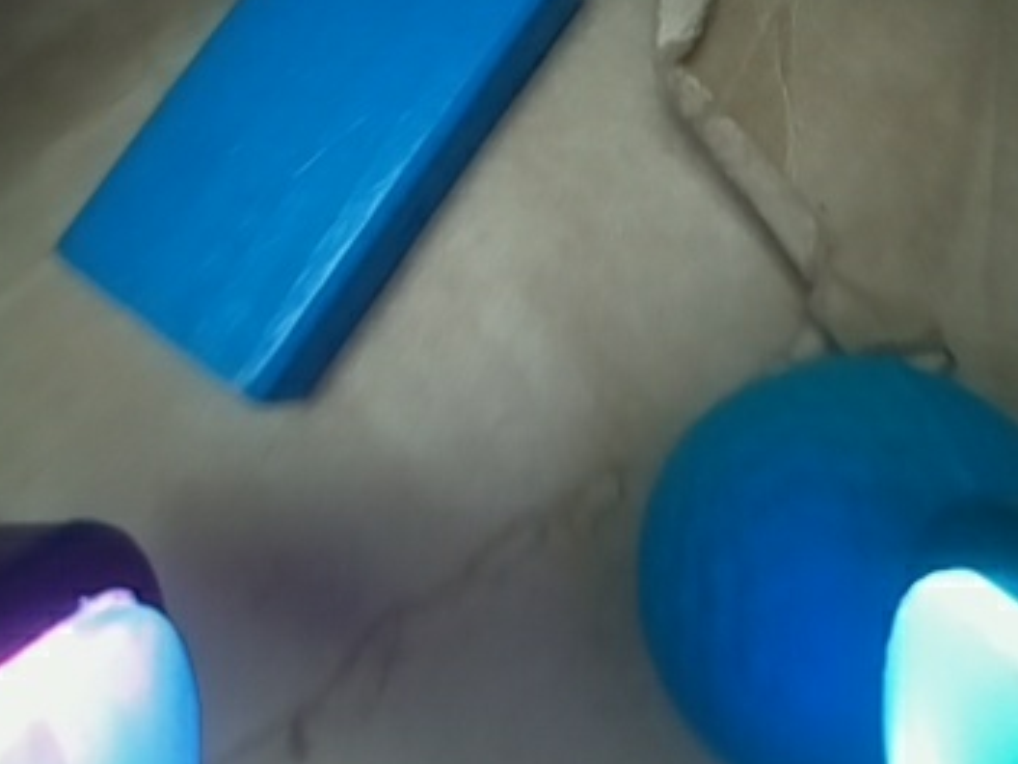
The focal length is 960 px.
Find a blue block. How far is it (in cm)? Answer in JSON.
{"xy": [290, 166], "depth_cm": 10.4}
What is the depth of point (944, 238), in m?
0.12
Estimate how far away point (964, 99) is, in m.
0.12
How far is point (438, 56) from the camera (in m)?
0.11
